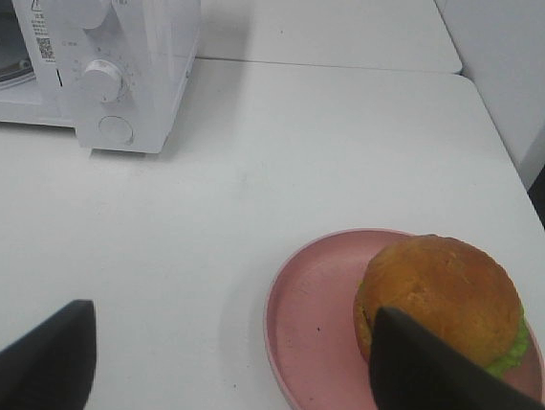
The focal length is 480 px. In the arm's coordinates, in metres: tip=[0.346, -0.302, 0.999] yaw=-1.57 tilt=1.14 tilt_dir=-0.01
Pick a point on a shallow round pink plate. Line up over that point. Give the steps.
Shallow round pink plate: at (316, 335)
Where the gripper would land: below the image
Offset right in the image ≈ 0.072 m
Offset up in the image ≈ 0.137 m
Image right, in the arm's axes = (cos(yaw), sin(yaw)) = (cos(-1.57), sin(-1.57)) = (0.001, -1.000)
Image up, in the arm's axes = (-sin(yaw), cos(yaw)) = (1.000, 0.001)
Move = offset right × image right + offset up × image up = 0.072 × (0.001, -1.000) + 0.137 × (1.000, 0.001) = (0.137, -0.072) m
Target = tip + move = (0.346, -0.302) + (0.137, -0.072) = (0.483, -0.374) m
Distance to move = √(0.137² + (-0.072)²) = 0.155 m
Lined up before the move (within 0.02 m)? 0.155 ≥ 0.02, so no
